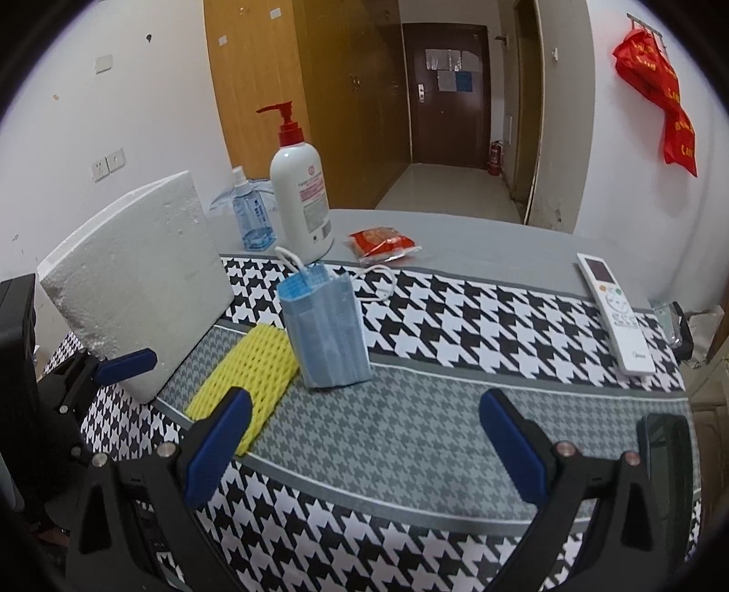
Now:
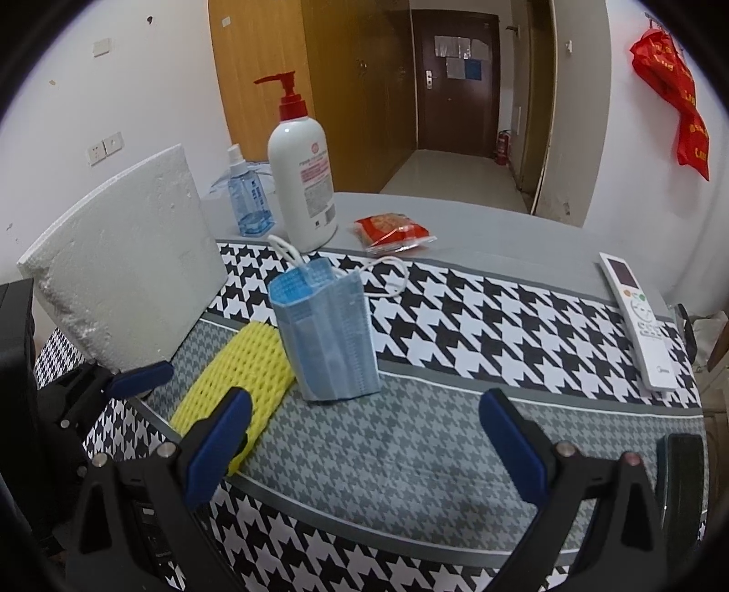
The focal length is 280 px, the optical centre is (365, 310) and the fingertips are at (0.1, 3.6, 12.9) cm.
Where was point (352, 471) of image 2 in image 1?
[348, 447]
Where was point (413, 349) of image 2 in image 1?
[399, 343]
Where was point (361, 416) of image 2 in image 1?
[355, 400]
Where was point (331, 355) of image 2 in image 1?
[329, 345]
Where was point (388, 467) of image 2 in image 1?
[379, 443]
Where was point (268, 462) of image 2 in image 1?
[274, 442]
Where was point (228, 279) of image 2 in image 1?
[234, 290]
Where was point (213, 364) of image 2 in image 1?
[225, 361]
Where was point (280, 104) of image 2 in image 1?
[280, 131]
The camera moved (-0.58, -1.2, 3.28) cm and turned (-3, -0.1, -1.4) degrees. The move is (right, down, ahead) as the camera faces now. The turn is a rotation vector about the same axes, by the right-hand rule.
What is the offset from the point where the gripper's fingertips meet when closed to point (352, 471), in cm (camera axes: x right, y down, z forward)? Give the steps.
Same point in image 1: (348, 447)
Lens distortion: too large to triangulate
Estimated depth ≈ 14.5 cm
Right of the camera ≈ -0.7 cm
Down from the camera ≈ 9.5 cm
Offset = (right, down, depth) - fingertips = (-0.7, 9.5, 14.5) - (0.1, 3.6, 12.9) = (-0.8, 5.9, 1.6) cm
If I closed now, would that point be between the fingertips? no
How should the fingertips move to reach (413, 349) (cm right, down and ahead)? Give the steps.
Same point in image 1: (399, 343)
Lens distortion: small
Without the rotation = (399, 343) rotated by (3, 0.1, 1.4) degrees = (399, 329)
Parallax in y = 329 - 349 = -20 px
Pixels from centre = 329 - 310 = 19 px
Depth = (focal length * move down - pixels from centre * move ahead) / parallax = (280 * (-1.2) - 19 * 3.28) / (-20) = (-336 - 62.32) / (-20) = -398.32 / (-20) = 19.9 cm
Right of the camera = (x - centre x) * depth / focal length = (413 - 365) * 19.9 / 280 = 3.4 cm
Down from the camera = (y - centre y) * depth / focal length = (349 - 310) * 19.9 / 280 = 2.8 cm
Offset = (right, down, depth) - fingertips = (3.4, 2.8, 19.9) - (0.1, 3.6, 12.9) = (3.3, -0.8, 7.0) cm
If I closed now, would that point be between the fingertips? no
